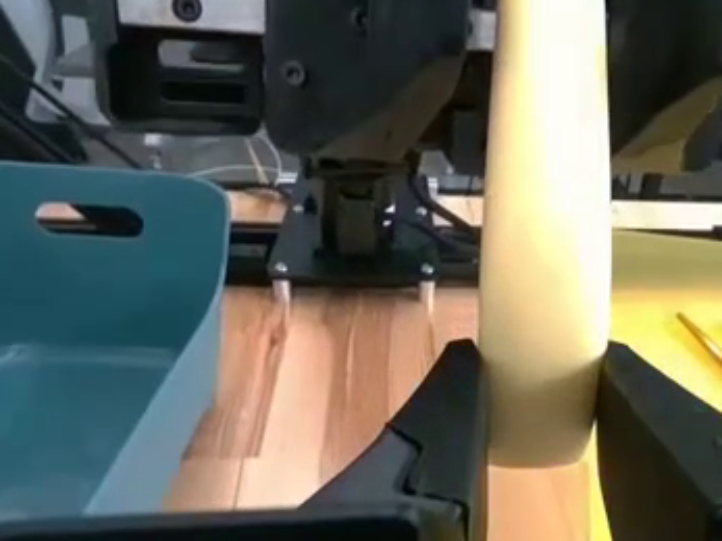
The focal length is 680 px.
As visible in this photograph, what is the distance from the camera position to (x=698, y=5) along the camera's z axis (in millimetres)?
96

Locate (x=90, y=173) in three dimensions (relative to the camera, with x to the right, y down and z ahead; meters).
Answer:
(-0.151, -0.056, 0.416)

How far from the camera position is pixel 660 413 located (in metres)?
0.074

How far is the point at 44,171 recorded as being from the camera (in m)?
0.418

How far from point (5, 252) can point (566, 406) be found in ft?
1.349

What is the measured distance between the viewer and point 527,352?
0.311ft

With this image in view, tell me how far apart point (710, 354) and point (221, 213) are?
0.337 m

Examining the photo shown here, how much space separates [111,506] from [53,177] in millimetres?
220

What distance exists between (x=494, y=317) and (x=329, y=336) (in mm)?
379

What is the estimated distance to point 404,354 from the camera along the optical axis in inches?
17.72

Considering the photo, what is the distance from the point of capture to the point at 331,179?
1.670ft

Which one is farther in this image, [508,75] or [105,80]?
[105,80]

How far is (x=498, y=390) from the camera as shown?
96 mm

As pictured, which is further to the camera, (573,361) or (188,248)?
(188,248)

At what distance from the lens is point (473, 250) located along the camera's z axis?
0.541 metres

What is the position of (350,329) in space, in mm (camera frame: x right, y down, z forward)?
(-5, 41, 479)

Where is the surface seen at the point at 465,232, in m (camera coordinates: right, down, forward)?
(0.090, -0.033, 0.569)

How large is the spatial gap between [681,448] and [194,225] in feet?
1.213

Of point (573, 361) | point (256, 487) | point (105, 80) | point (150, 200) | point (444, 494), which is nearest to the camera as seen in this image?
point (444, 494)

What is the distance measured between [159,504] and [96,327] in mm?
156

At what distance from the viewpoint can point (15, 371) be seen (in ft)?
1.443

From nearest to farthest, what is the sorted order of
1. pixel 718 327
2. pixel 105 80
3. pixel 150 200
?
pixel 105 80 < pixel 150 200 < pixel 718 327

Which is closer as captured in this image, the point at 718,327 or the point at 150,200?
the point at 150,200
